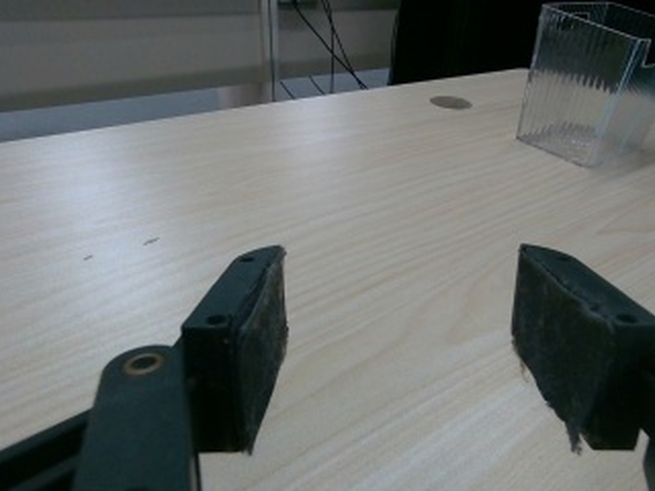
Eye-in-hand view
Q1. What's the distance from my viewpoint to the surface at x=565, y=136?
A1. 369 millimeters.

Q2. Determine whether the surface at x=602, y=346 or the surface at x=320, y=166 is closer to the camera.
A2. The surface at x=602, y=346.

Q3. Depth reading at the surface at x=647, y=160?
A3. 386 millimeters.

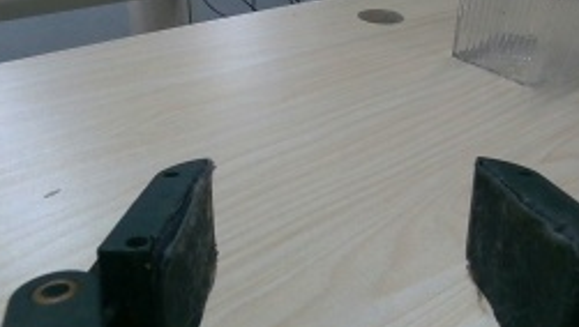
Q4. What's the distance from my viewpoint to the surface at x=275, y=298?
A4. 213 millimeters.

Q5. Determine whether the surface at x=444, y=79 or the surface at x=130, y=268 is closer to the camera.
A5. The surface at x=130, y=268.

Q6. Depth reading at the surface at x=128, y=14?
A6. 2285 millimeters.

